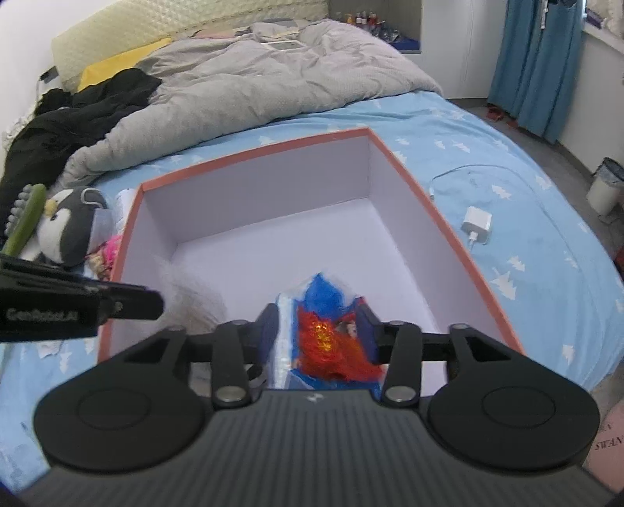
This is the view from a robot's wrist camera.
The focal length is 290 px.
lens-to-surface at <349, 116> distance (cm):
58.2
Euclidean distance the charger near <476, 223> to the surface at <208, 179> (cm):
35.9
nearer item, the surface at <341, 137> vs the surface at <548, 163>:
surface at <341, 137>
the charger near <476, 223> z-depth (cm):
35.4
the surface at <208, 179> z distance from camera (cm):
33.7
